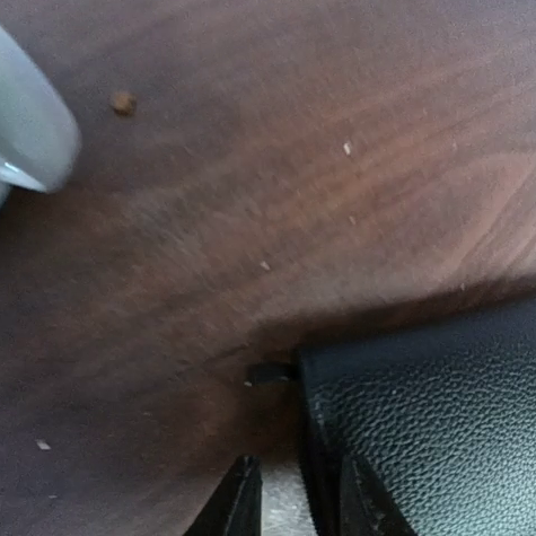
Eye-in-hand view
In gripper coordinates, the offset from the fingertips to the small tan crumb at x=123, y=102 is 6.9 cm left, 9.6 cm up and 7.9 cm forward.
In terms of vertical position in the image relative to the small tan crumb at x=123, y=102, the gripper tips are further down.
